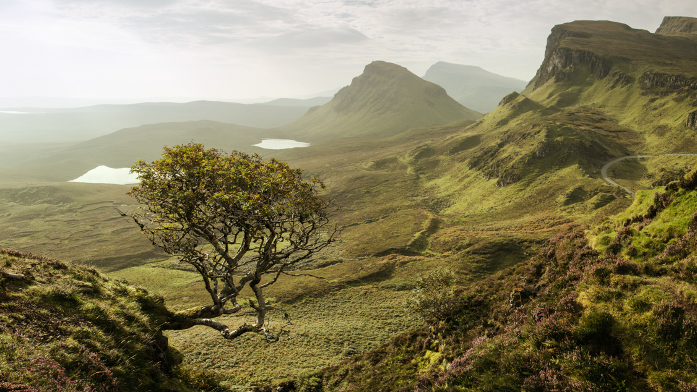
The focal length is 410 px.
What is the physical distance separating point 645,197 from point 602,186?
66.1 m

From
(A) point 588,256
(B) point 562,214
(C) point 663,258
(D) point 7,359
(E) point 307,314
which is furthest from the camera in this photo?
(B) point 562,214

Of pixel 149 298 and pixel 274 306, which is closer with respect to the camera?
pixel 149 298

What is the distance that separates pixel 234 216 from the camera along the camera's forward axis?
61.1 ft

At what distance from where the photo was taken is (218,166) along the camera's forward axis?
61.0 feet

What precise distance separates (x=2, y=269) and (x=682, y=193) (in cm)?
2553

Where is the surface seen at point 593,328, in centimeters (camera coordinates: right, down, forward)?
(678, 367, 1127)

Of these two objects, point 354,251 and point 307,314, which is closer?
point 307,314

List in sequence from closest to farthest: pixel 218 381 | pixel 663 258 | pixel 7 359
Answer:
1. pixel 7 359
2. pixel 663 258
3. pixel 218 381

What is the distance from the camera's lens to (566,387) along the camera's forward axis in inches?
397

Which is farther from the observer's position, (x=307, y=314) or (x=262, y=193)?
(x=307, y=314)

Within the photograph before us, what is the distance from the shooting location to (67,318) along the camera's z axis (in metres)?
14.4

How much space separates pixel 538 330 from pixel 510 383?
2067mm

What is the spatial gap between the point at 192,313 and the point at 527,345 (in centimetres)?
1481

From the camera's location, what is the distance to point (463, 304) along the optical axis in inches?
775

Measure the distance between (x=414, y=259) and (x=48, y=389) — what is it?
5509 cm

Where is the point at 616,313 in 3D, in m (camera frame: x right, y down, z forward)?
(7.67, 3.38, 11.66)

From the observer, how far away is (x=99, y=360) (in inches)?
506

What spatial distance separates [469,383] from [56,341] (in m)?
12.4

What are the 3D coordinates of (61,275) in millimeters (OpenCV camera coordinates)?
(-11813, 3316, 17321)

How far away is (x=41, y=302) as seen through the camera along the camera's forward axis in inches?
574

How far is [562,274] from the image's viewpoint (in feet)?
53.9

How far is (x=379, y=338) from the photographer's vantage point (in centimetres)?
3331
